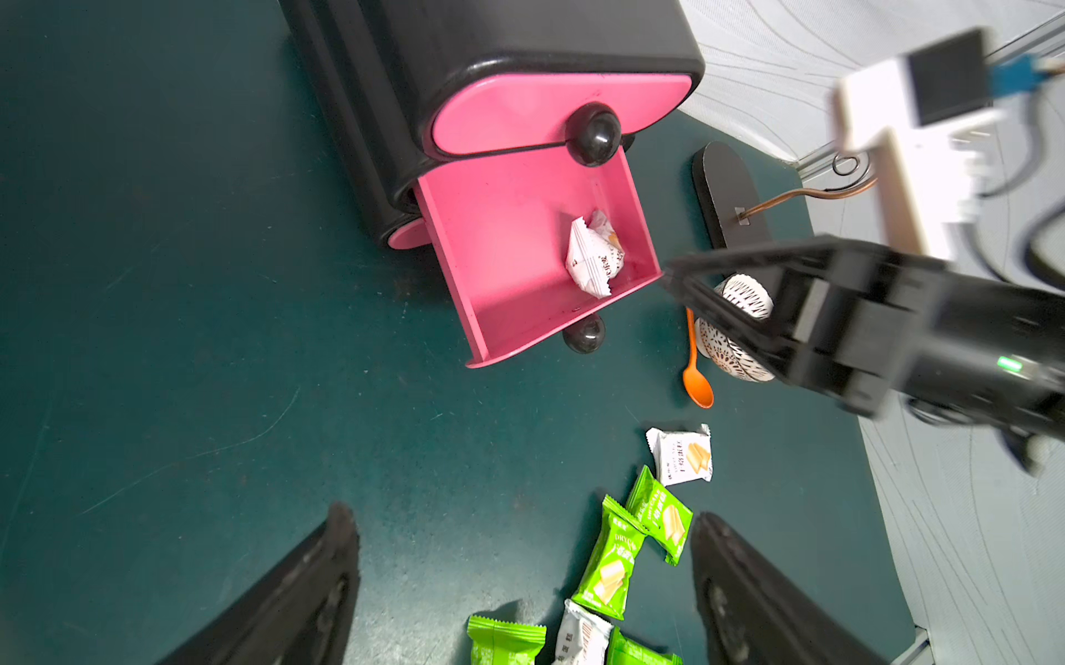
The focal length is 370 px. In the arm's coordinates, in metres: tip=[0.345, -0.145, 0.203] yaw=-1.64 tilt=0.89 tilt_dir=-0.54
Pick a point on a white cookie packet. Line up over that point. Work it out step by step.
White cookie packet: pixel (678, 449)
Going straight down, the gripper lands at: (393, 477)
Error right in the picture ≈ 0.270 m
Error up in the picture ≈ 0.016 m
Picture right, in the arm's axes = (cos(yaw), sin(yaw)) = (cos(-1.64), sin(-1.64)) = (-0.069, -0.998)
Picture up, in the arm's axes = (-sin(yaw), cos(yaw)) = (0.998, -0.069)
Move = error right × picture right + error up × picture up = 0.270 × (-0.069, -0.998) + 0.016 × (0.998, -0.069) = (-0.003, -0.271) m
Goal = tip + move = (0.345, -0.145) + (-0.003, -0.271) = (0.342, -0.416) m
Distance to move = √((-0.003)² + (-0.271)²) = 0.271 m
Lined up before the move (within 0.02 m)? 0.271 ≥ 0.02, so no
